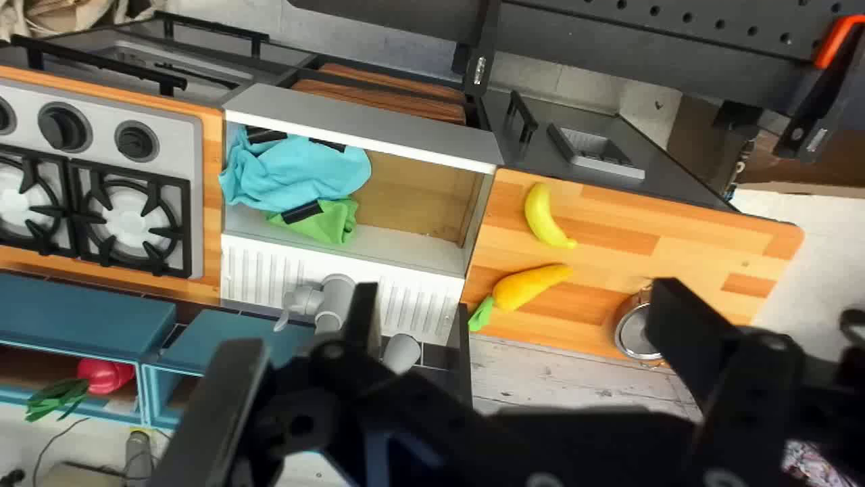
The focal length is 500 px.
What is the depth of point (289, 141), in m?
0.677
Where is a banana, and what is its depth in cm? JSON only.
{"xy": [542, 218], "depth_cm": 62.7}
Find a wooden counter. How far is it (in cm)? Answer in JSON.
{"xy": [703, 249], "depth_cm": 65.1}
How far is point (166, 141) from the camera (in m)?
0.611
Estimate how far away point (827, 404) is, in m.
0.113
